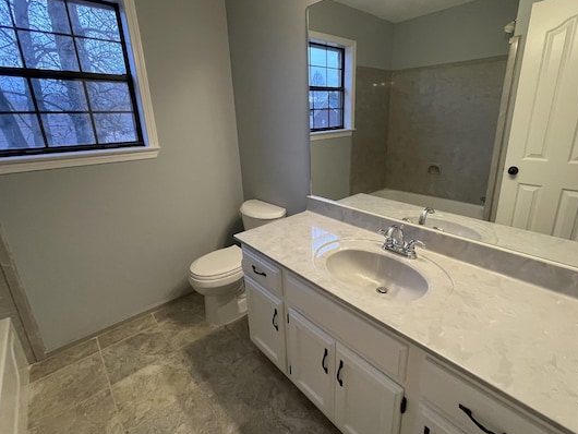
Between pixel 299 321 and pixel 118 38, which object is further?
pixel 118 38

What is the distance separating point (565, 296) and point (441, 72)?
92 cm

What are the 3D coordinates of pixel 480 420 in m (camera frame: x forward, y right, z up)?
(0.72, 0.48, -0.50)

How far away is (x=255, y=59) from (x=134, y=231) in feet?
4.74

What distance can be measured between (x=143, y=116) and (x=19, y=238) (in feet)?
3.16

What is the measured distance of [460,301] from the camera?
36.1 inches

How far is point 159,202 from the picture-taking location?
82.5 inches

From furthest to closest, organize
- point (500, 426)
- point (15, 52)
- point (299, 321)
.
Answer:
1. point (15, 52)
2. point (299, 321)
3. point (500, 426)

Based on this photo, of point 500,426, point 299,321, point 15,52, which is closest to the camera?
point 500,426

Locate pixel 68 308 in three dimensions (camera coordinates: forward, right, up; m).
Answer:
(1.91, -1.37, -0.56)

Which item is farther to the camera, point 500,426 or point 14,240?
point 14,240

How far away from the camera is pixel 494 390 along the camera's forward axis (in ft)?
2.15

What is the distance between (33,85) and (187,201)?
106 centimetres

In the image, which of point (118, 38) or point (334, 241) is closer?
point (334, 241)

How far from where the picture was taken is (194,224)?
231 cm

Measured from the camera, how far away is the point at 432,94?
3.73 ft

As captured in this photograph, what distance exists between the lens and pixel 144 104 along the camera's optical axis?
184cm

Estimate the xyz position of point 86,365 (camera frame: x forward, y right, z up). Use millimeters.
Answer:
(1837, -1198, -878)

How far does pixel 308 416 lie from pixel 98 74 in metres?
2.26

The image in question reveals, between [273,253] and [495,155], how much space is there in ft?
3.22

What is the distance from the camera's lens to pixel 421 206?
131 cm

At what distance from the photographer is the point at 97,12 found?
1.70 m

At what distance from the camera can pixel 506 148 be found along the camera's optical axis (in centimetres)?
99
